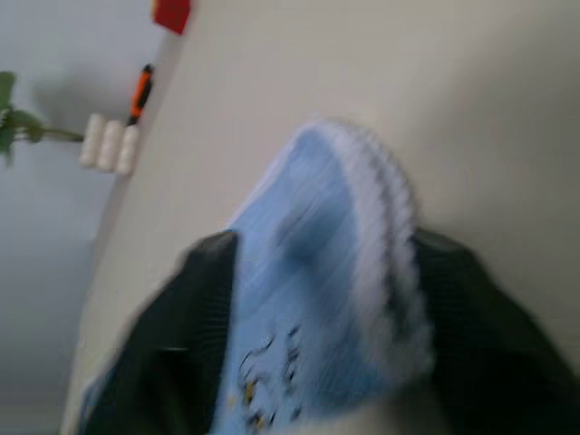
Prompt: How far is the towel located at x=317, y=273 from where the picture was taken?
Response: I'd estimate 10.6 cm.

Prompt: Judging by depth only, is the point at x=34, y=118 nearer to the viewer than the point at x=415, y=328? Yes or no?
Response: No.

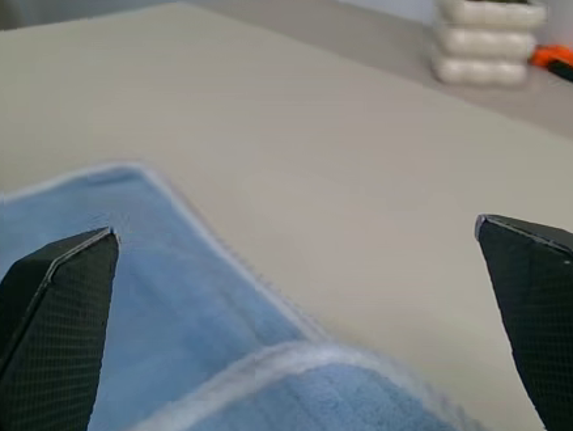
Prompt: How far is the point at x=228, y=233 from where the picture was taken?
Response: I'd estimate 29.9 cm.

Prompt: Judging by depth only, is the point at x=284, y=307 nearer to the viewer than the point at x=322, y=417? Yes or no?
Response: No.

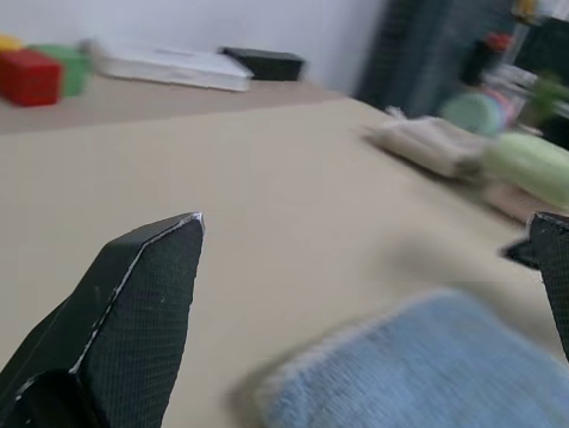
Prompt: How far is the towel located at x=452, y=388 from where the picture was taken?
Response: I'd estimate 22.9 cm.

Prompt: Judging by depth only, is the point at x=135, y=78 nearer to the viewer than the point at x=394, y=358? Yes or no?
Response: No.

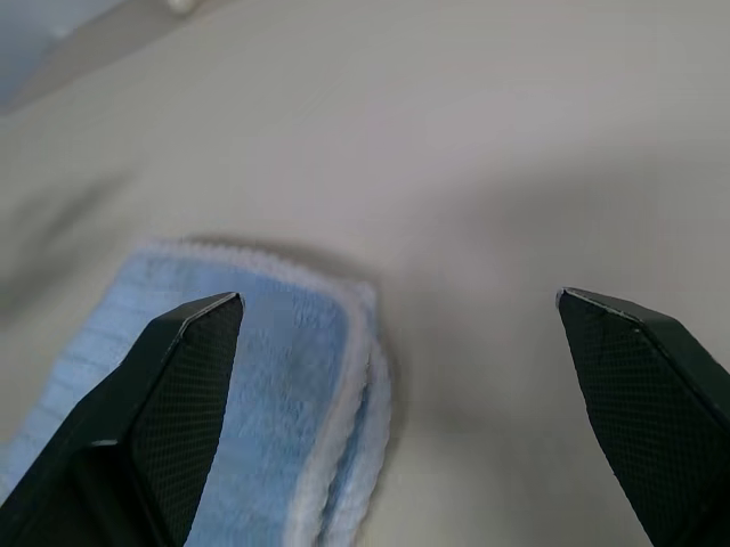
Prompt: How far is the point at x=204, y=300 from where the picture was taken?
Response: I'd estimate 9.1 cm.

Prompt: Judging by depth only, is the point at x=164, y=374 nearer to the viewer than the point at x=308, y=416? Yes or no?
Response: Yes.

